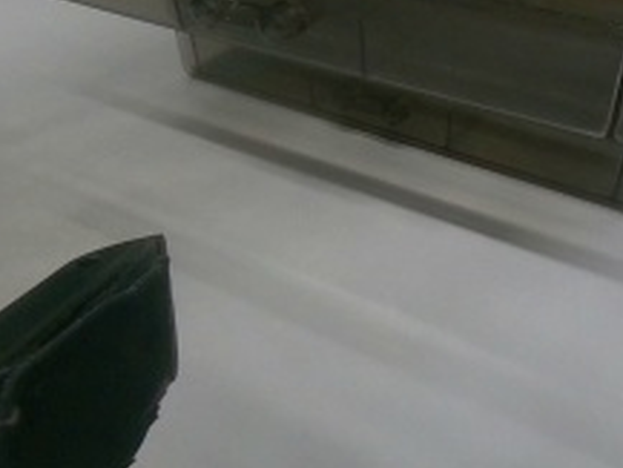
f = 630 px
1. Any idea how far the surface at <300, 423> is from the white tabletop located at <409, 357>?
Straight line: 38 millimeters.
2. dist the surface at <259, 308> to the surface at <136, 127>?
Roughly 135 millimeters in a straight line.
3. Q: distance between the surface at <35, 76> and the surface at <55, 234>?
~140 millimeters
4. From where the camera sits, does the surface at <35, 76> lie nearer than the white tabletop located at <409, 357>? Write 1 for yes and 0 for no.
0
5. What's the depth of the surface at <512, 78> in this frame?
The camera is 160 millimeters from the surface at <512, 78>.
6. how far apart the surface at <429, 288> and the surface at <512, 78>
~80 millimeters
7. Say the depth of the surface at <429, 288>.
211 millimeters.
